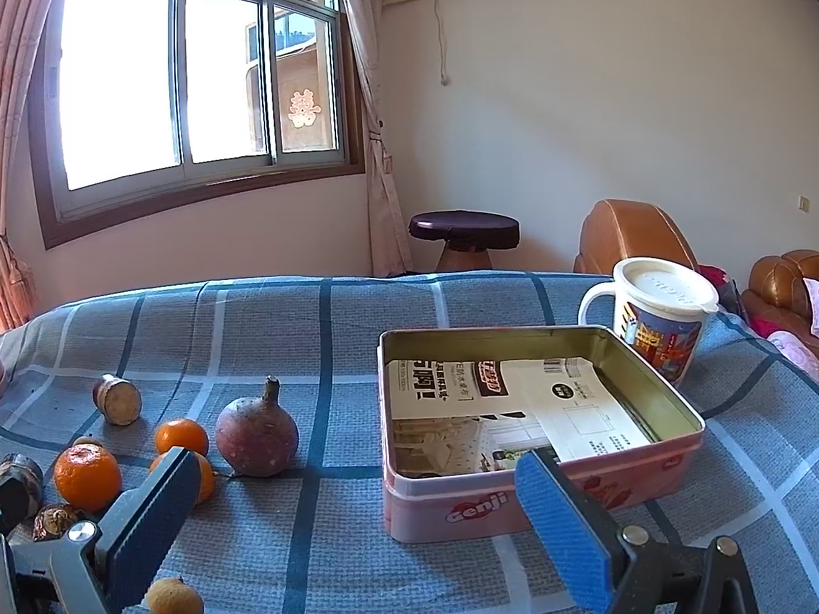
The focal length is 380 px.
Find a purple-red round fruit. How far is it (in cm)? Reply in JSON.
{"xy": [257, 435], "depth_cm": 20.8}
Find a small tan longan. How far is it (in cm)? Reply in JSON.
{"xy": [173, 604], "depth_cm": 12.3}
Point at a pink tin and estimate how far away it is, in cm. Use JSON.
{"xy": [468, 506], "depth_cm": 16.0}
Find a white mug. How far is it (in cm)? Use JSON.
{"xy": [664, 303], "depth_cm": 20.7}
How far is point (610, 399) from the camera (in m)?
0.26
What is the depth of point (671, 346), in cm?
21.9
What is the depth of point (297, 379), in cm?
32.0
